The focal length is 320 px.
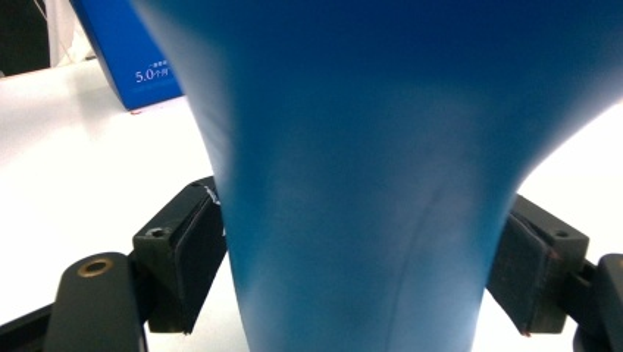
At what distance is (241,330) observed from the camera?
0.144 m

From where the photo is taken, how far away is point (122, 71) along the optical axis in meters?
0.301

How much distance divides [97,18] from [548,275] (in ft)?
1.138

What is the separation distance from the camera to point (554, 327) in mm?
71

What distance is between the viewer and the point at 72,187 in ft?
0.756

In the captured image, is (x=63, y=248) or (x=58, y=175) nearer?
(x=63, y=248)

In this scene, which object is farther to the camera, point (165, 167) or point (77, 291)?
point (165, 167)

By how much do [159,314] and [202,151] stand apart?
0.666ft

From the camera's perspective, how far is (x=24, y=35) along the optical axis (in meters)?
1.268

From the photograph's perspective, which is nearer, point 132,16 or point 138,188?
point 138,188

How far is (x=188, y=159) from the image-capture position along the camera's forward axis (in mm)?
252

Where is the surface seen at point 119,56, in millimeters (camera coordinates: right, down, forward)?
(-177, -111, 294)

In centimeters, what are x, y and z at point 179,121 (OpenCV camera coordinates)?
(-12.4, -5.2, 30.2)

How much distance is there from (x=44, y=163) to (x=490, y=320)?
1.065 ft

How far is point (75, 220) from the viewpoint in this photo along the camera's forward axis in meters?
0.204

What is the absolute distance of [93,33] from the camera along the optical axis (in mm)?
277

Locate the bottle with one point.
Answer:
[368, 182]

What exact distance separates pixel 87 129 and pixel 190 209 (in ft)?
0.947
